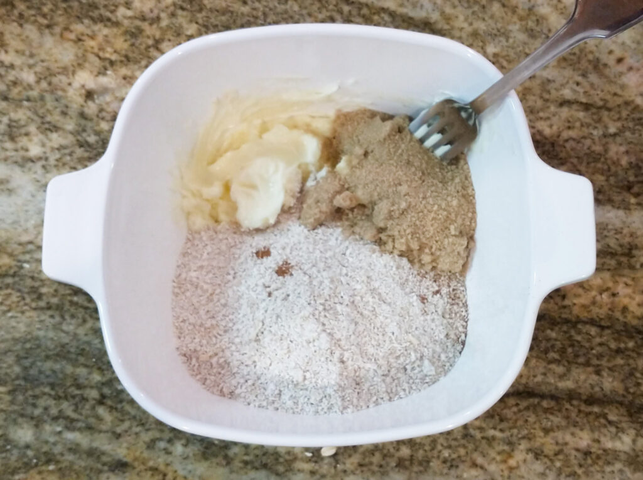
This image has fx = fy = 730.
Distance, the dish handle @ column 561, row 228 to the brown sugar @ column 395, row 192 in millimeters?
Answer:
72 millimeters
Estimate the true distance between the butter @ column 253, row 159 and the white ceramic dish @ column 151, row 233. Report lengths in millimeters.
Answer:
61 millimeters
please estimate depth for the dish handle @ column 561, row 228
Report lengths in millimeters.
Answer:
290 millimeters
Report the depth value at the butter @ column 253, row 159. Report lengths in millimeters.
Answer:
340 millimeters
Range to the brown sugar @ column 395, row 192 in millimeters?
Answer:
321 millimeters
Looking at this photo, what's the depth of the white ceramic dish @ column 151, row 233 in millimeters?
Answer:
313 millimeters
